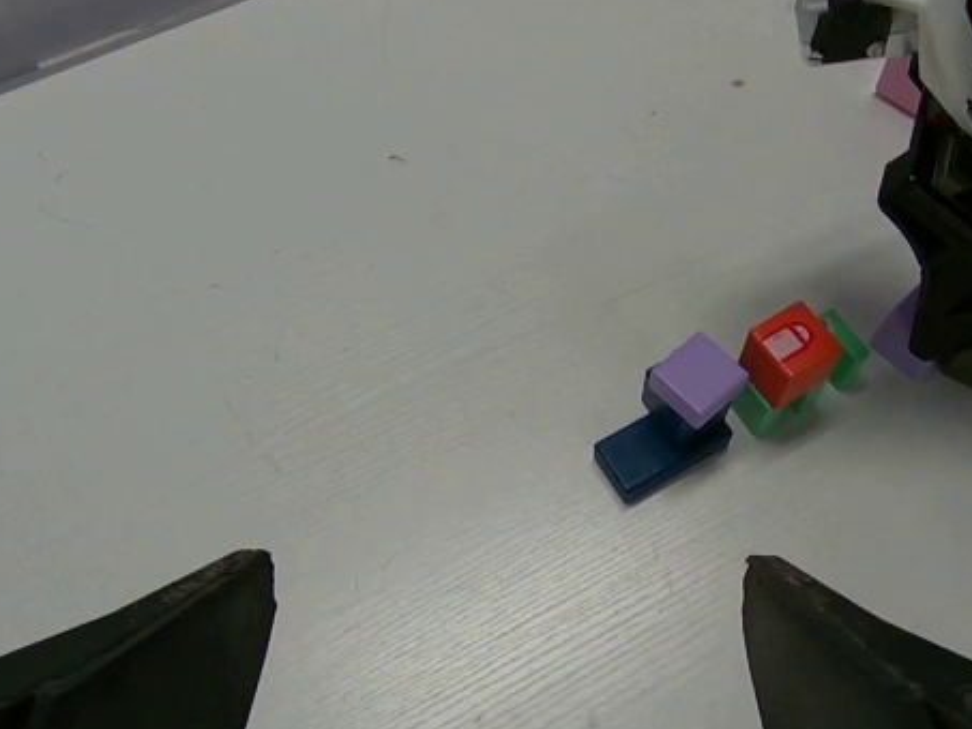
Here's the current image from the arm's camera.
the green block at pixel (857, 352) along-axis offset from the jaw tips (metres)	0.21
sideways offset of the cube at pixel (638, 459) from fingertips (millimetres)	53 to the right
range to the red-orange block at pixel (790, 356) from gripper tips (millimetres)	246
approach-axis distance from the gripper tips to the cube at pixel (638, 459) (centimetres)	17
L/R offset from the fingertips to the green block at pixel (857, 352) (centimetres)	15 to the right
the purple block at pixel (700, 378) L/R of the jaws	right
